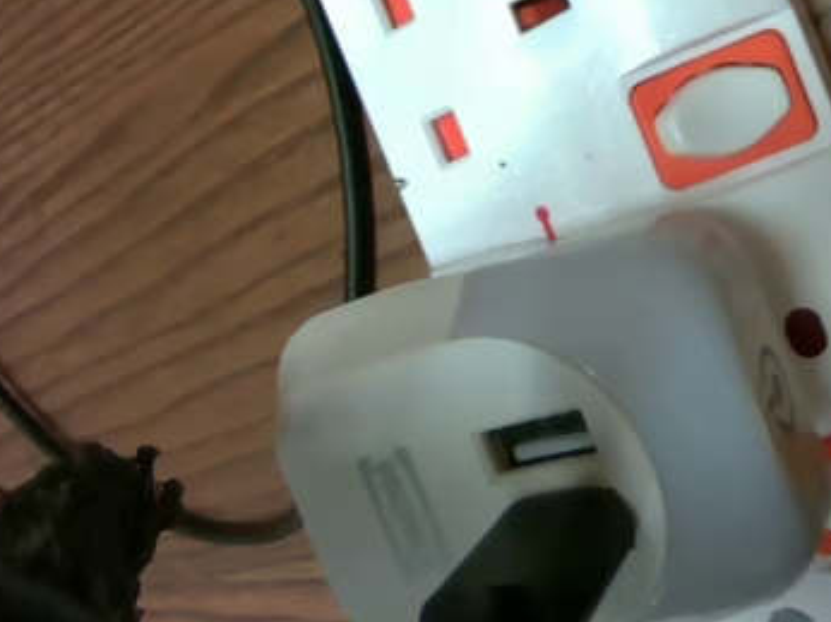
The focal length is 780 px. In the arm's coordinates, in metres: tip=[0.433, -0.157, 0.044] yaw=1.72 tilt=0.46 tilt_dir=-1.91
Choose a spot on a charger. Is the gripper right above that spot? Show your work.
Charger: pixel (709, 380)
Spot straight below the gripper: (531, 493)
Offset right in the image ≈ 0.021 m
Offset up in the image ≈ 0.021 m
Image right, in the arm's axes = (cos(yaw), sin(yaw)) = (cos(1.72), sin(1.72)) = (-0.149, 0.989)
Image up, in the arm's axes = (-sin(yaw), cos(yaw)) = (-0.989, -0.149)
Move = offset right × image right + offset up × image up = 0.021 × (-0.149, 0.989) + 0.021 × (-0.989, -0.149) = (-0.024, 0.018) m
New position = tip + move = (0.433, -0.157) + (-0.024, 0.018) = (0.409, -0.139) m
Distance to move = √((-0.024)² + 0.018²) = 0.030 m
Lined up (within 0.02 m)? 0.030 ≥ 0.02, so no
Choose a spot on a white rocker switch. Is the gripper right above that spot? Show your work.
White rocker switch: pixel (726, 109)
Spot straight below the gripper: (531, 493)
Offset right in the image ≈ 0.016 m
Offset up in the image ≈ 0.045 m
Image right, in the arm's axes = (cos(yaw), sin(yaw)) = (cos(1.72), sin(1.72)) = (-0.149, 0.989)
Image up, in the arm's axes = (-sin(yaw), cos(yaw)) = (-0.989, -0.149)
Move = offset right × image right + offset up × image up = 0.016 × (-0.149, 0.989) + 0.045 × (-0.989, -0.149) = (-0.047, 0.009) m
New position = tip + move = (0.433, -0.157) + (-0.047, 0.009) = (0.386, -0.148) m
Distance to move = √((-0.047)² + 0.009²) = 0.048 m
Lined up (within 0.02 m)? 0.048 ≥ 0.02, so no
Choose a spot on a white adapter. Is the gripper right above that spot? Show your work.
White adapter: pixel (495, 383)
Spot straight below the gripper: (531, 493)
Offset right in the image ≈ 0.000 m
Offset up in the image ≈ 0.018 m
Image right, in the arm's axes = (cos(yaw), sin(yaw)) = (cos(1.72), sin(1.72)) = (-0.149, 0.989)
Image up, in the arm's axes = (-sin(yaw), cos(yaw)) = (-0.989, -0.149)
Move = offset right × image right + offset up × image up = 0.000 × (-0.149, 0.989) + 0.018 × (-0.989, -0.149) = (-0.018, -0.003) m
New position = tip + move = (0.433, -0.157) + (-0.018, -0.003) = (0.415, -0.160) m
Distance to move = √((-0.018)² + (-0.003)²) = 0.018 m
Lined up (within 0.02 m)? 0.018 < 0.02, so yes
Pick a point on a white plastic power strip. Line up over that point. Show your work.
White plastic power strip: pixel (565, 46)
Spot straight below the gripper: (531, 493)
Offset right in the image ≈ -0.006 m (measured in the arm's xy plane; from this camera angle, the point appears right of the landing spot)
Offset up in the image ≈ 0.053 m
Image right, in the arm's axes = (cos(yaw), sin(yaw)) = (cos(1.72), sin(1.72)) = (-0.149, 0.989)
Image up, in the arm's axes = (-sin(yaw), cos(yaw)) = (-0.989, -0.149)
Move = offset right × image right + offset up × image up = -0.006 × (-0.149, 0.989) + 0.053 × (-0.989, -0.149) = (-0.052, -0.014) m
New position = tip + move = (0.433, -0.157) + (-0.052, -0.014) = (0.381, -0.171) m
Distance to move = √((-0.052)² + (-0.014)²) = 0.054 m
Lined up already (within 0.02 m)? 0.054 ≥ 0.02, so no
